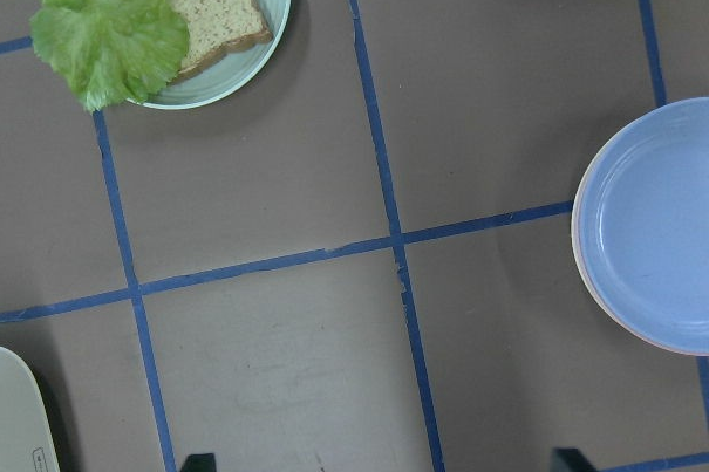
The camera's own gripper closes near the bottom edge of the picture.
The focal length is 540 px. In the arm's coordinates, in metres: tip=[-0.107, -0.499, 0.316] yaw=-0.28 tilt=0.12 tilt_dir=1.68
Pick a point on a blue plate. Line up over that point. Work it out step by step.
Blue plate: pixel (652, 225)
Going straight down, the gripper lands at: (371, 331)
Offset right in the picture: about 0.240 m
Offset up in the picture: about 0.089 m
Picture right, in the arm's axes = (cos(yaw), sin(yaw)) = (cos(-0.28), sin(-0.28)) = (0.961, -0.276)
Picture up, in the arm's axes = (-sin(yaw), cos(yaw)) = (0.276, 0.961)
Move = offset right * picture right + offset up * picture up = 0.240 * (0.961, -0.276) + 0.089 * (0.276, 0.961) = (0.255, 0.019) m
New position = tip + move = (-0.107, -0.499) + (0.255, 0.019) = (0.148, -0.480) m
Length of the move = sqrt(0.255^2 + 0.019^2) = 0.256 m
Already lined up (within 0.02 m)? 0.256 >= 0.02, so no
